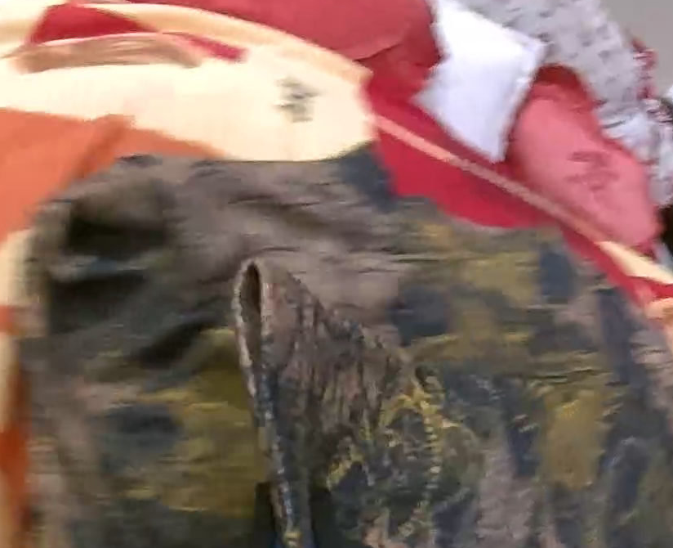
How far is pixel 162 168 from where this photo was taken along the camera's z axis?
17.4 cm

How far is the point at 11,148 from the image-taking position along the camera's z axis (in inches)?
6.93

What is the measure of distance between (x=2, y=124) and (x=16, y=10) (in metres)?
0.175

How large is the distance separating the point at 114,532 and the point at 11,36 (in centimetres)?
31.4

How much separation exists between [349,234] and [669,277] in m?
0.590

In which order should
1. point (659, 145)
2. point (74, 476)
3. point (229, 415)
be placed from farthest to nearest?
point (659, 145)
point (229, 415)
point (74, 476)

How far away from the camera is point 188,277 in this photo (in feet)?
0.549

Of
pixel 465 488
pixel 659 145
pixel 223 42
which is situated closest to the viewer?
pixel 465 488

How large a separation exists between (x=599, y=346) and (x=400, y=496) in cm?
16.4

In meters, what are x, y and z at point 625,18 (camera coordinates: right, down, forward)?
(0.764, -0.710, 1.040)

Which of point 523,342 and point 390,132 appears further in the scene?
point 390,132

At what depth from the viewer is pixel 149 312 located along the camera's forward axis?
157 mm

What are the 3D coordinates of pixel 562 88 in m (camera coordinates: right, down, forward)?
(0.425, -0.364, 0.835)

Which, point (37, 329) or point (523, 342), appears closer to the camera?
point (37, 329)

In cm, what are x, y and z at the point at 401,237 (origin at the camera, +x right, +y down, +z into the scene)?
(2.9, -1.7, 22.6)

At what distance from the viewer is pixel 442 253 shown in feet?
0.765

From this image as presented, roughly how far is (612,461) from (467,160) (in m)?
0.257

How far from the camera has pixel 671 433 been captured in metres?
0.252

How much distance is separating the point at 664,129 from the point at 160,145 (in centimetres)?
117.5

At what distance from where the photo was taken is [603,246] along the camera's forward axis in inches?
16.98

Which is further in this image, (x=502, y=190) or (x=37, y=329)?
(x=502, y=190)

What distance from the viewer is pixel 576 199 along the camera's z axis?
0.778 m

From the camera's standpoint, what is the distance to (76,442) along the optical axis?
4.93 inches
